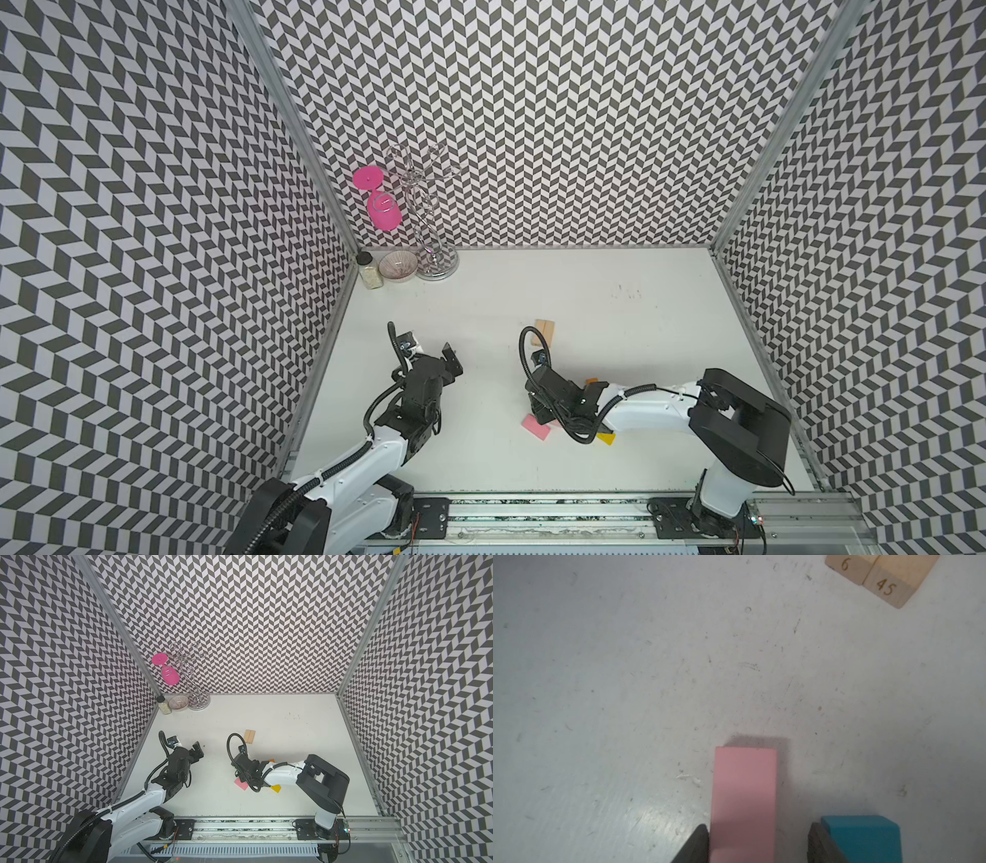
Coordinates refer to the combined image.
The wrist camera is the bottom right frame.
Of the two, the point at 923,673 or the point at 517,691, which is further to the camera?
the point at 517,691

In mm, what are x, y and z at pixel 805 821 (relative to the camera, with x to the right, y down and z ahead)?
(33, 52, 95)

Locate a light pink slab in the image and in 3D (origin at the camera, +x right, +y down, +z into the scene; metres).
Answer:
[745, 798], at (0.003, 0.035, 0.083)

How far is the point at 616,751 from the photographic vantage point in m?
0.110

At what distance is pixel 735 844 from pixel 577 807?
0.089 m

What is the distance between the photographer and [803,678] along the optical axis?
10.8 centimetres

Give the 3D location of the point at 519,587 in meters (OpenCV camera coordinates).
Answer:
(-0.136, -0.070, 0.135)

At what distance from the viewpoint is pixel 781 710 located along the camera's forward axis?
0.106m

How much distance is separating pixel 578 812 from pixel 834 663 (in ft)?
0.511

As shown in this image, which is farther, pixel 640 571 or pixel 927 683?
pixel 640 571

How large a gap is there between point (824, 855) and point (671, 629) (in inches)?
4.96

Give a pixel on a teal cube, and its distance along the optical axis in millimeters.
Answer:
(866, 845), 80 millimeters

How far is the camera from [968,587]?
10.8 cm

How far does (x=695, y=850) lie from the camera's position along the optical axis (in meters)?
0.071

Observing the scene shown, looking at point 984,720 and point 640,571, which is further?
point 640,571

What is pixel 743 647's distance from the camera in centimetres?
11.4

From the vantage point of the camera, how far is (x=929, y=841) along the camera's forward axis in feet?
0.290

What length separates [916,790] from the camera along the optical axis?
0.305 ft

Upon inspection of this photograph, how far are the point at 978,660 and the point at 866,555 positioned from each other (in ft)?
0.254
